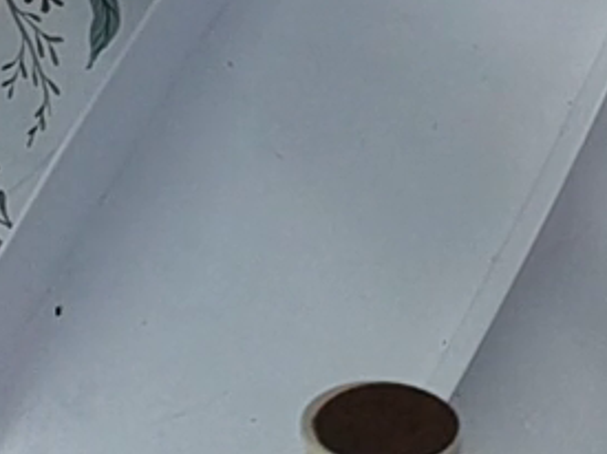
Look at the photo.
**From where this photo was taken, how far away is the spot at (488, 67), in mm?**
195 millimetres.

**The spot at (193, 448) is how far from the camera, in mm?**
191 millimetres.

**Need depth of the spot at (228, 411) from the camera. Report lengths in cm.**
19.1 centimetres.

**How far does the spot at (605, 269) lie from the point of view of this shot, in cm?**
18.7 centimetres.

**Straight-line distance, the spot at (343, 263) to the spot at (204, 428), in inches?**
2.2 inches.

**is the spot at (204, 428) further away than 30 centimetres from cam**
No.

